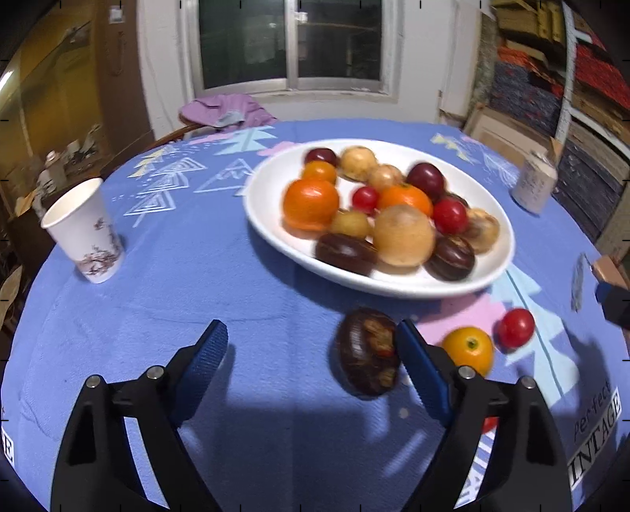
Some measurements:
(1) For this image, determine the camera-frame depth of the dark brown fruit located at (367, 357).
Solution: 10.7 cm
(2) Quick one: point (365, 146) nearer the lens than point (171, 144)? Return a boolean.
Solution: True
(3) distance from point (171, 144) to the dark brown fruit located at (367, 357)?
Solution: 54.6 cm
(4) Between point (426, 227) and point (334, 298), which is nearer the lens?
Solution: Point (426, 227)
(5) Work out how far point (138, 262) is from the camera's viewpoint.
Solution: 18.8 cm
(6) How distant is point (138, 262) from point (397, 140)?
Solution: 45.5 cm
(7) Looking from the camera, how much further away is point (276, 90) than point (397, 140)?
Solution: 71.2 cm
